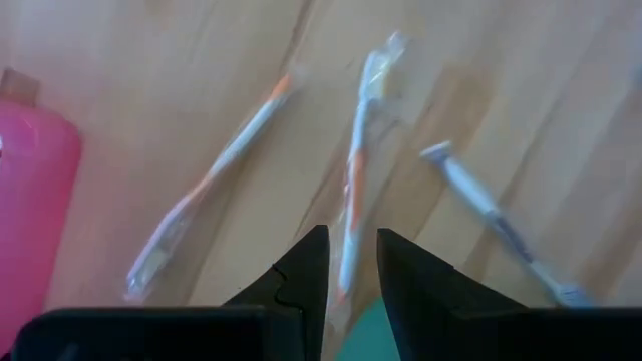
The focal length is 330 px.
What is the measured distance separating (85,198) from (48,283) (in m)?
0.073

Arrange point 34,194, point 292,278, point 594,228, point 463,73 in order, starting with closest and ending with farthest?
point 292,278 < point 34,194 < point 463,73 < point 594,228

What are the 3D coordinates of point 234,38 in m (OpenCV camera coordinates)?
(-0.059, -0.096, 0.213)

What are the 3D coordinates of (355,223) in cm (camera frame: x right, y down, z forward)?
(2.3, 2.9, 23.7)

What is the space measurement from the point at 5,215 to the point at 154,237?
0.080 m

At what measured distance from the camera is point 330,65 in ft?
0.721

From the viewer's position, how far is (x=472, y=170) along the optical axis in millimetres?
240

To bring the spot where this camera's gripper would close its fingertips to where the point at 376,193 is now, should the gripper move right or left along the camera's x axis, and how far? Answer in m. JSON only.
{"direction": "right", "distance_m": 0.029}

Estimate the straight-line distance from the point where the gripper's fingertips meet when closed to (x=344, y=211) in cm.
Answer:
13.1

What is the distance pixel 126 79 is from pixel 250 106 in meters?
0.083

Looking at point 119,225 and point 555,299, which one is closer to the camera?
point 119,225

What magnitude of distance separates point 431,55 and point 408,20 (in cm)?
2.8

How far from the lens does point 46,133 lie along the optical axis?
0.193 meters

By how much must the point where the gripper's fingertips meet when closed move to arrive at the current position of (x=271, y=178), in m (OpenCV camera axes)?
(-0.048, -0.022, 0.123)

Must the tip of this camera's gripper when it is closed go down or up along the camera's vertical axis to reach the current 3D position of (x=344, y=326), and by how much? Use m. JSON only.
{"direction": "down", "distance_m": 0.095}

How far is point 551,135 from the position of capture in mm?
238

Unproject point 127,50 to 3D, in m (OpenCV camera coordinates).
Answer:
(-0.128, -0.087, 0.211)

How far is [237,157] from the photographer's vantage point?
226 millimetres

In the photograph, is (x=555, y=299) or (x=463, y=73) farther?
(x=555, y=299)

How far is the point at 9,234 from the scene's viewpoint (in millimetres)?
177

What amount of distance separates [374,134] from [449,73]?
0.219ft

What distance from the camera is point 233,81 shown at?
0.219 metres

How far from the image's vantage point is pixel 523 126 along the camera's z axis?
0.235 meters

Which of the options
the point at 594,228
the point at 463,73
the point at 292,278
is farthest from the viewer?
the point at 594,228

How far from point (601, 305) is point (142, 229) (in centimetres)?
37.1

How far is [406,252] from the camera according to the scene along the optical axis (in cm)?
8.5

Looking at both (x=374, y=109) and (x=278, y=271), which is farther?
(x=374, y=109)
